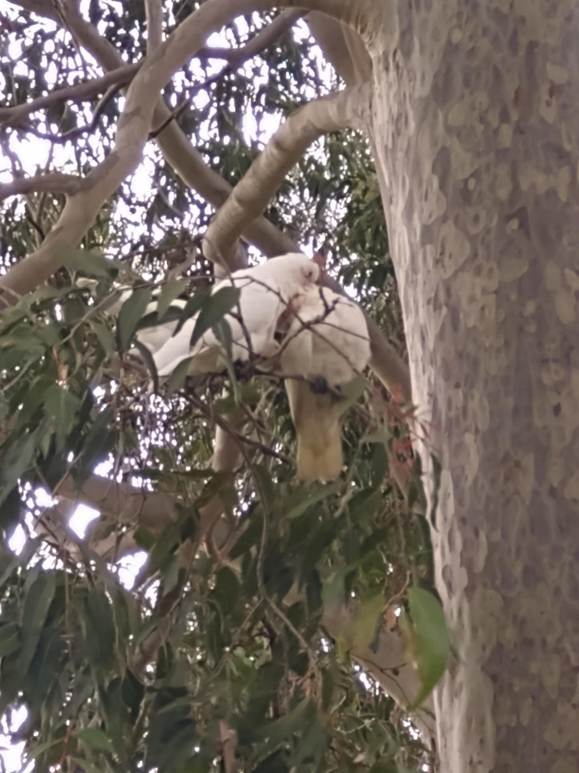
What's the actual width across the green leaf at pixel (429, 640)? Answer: 0.04 metres
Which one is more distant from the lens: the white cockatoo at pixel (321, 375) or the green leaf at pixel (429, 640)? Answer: the white cockatoo
